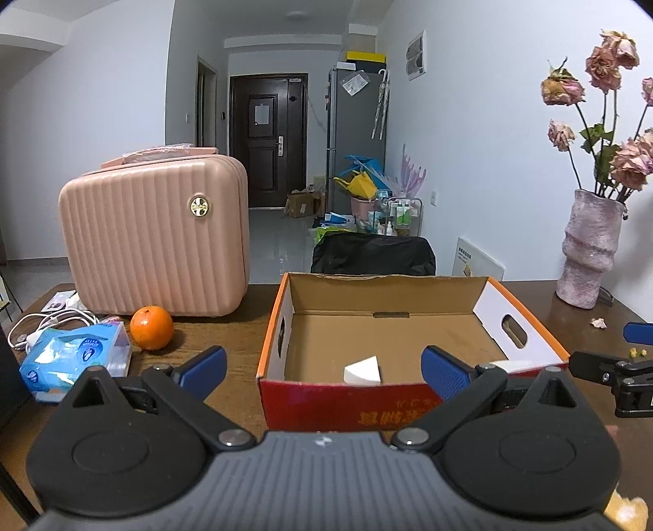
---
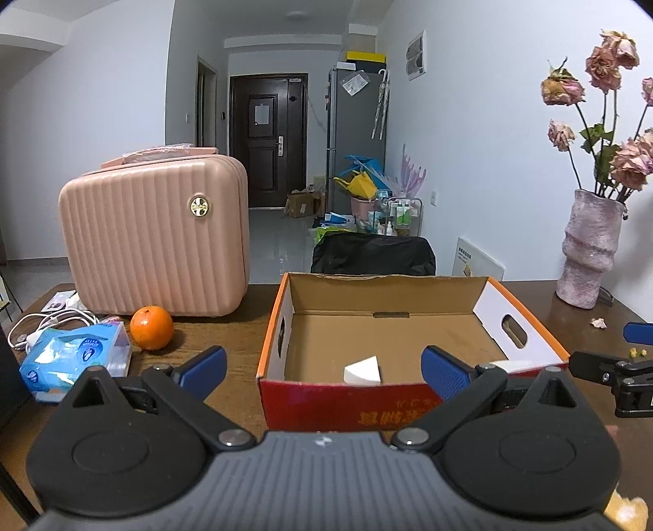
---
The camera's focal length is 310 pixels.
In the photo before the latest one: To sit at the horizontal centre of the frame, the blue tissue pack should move right.
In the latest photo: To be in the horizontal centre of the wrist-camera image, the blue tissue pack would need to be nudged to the right.
